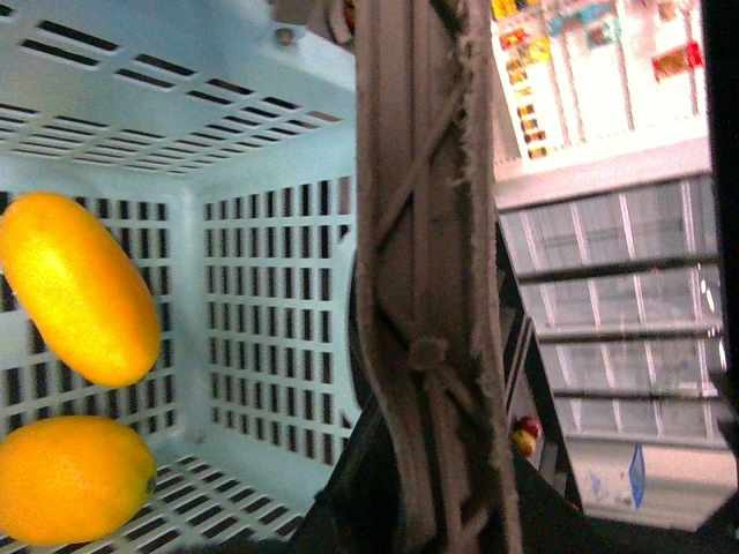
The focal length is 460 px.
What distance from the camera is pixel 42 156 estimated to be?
8.90 inches

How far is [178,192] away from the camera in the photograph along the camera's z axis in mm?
285

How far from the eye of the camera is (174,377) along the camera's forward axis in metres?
0.283

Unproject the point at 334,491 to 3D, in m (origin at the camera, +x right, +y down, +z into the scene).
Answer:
(-0.005, 0.027, 0.060)

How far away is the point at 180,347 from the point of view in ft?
0.922

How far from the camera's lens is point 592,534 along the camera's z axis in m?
0.054

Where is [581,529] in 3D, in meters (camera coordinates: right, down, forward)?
(0.025, 0.029, 0.054)

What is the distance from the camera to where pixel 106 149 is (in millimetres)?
230

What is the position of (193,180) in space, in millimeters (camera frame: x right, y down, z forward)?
(-108, -63, 282)

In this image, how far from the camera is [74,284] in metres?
0.195

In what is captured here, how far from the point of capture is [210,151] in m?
0.243

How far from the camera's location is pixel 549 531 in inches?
2.12
